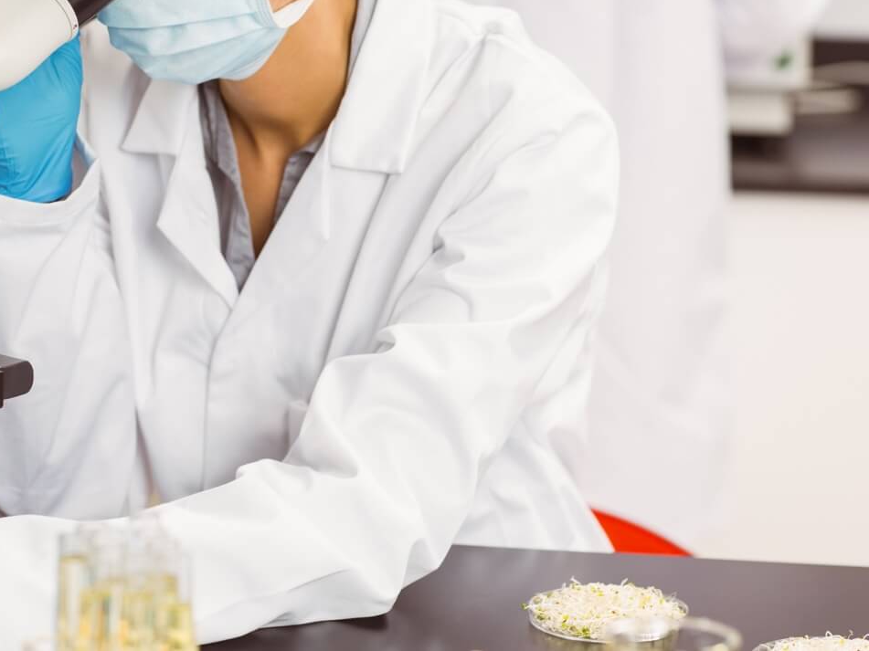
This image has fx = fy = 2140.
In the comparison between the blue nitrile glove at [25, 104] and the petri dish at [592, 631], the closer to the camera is the petri dish.
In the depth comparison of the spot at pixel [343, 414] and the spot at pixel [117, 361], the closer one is the spot at pixel [343, 414].
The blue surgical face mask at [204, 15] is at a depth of 132 cm.
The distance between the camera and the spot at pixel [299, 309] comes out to 138 cm.
